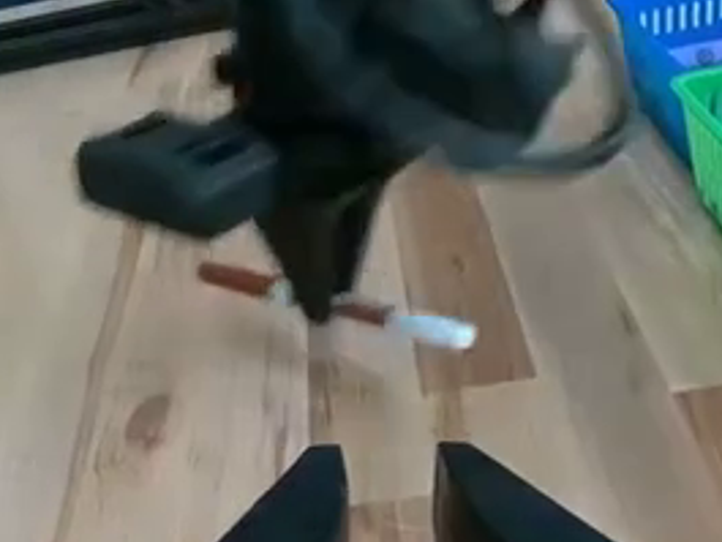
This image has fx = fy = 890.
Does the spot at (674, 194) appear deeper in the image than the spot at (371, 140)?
yep

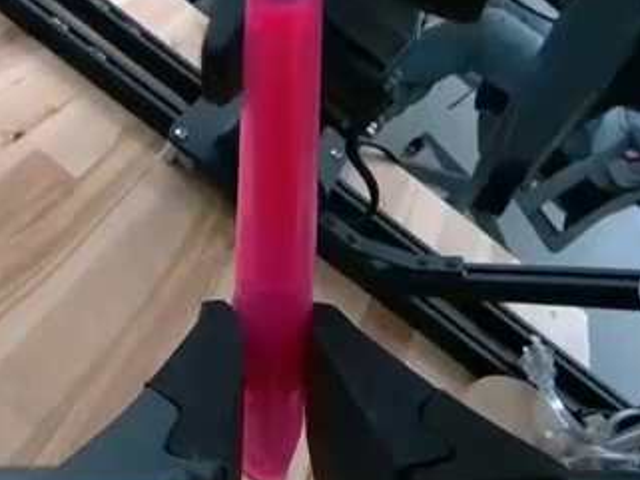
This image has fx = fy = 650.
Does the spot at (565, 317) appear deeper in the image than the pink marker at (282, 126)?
yep

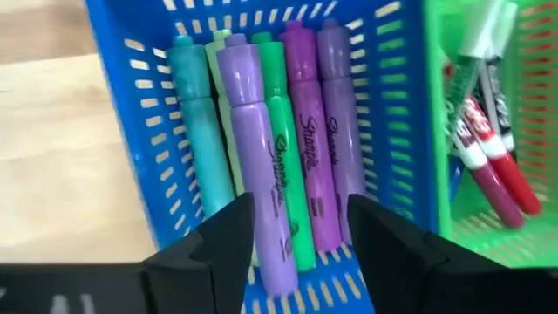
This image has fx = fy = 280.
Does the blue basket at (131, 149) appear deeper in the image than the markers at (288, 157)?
nope

